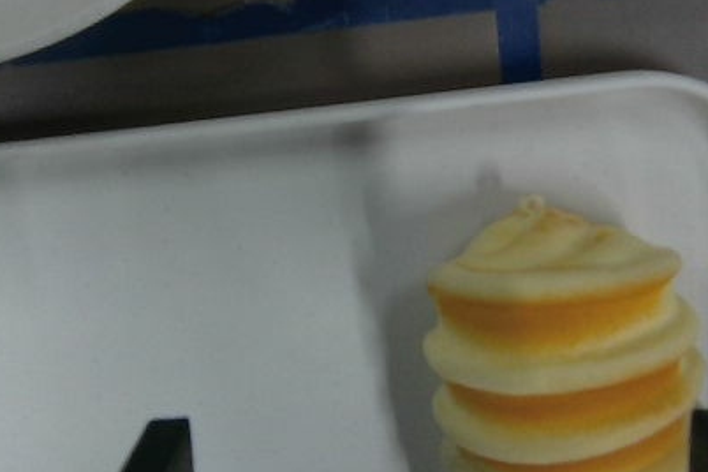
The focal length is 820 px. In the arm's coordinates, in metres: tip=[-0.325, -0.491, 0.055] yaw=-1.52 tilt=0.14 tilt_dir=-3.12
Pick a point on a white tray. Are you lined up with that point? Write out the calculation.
White tray: pixel (25, 300)
Spot straight below the gripper: (425, 343)
Offset right in the image ≈ -0.104 m
Offset up in the image ≈ 0.003 m
Image right, in the arm's axes = (cos(yaw), sin(yaw)) = (cos(-1.52), sin(-1.52)) = (0.051, -0.999)
Image up, in the arm's axes = (-sin(yaw), cos(yaw)) = (0.999, 0.051)
Move = offset right × image right + offset up × image up = -0.104 × (0.051, -0.999) + 0.003 × (0.999, 0.051) = (-0.002, 0.104) m
Goal = tip + move = (-0.325, -0.491) + (-0.002, 0.104) = (-0.327, -0.387) m
Distance to move = √((-0.002)² + 0.104²) = 0.104 m
Lined up (within 0.02 m)? 0.104 ≥ 0.02, so no
